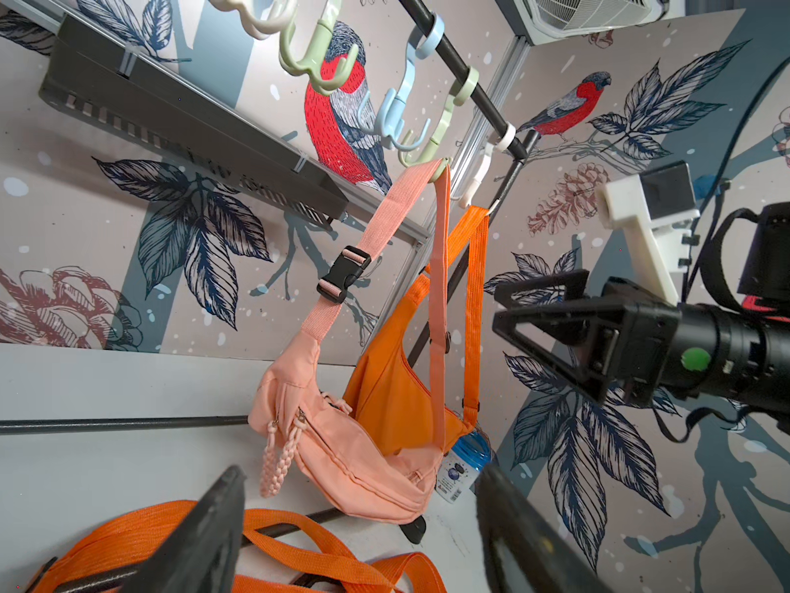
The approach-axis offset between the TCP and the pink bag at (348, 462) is 20.3 cm.
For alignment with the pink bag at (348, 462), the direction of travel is left.
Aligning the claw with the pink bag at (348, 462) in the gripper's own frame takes 1.1 cm left and 26.0 cm down.
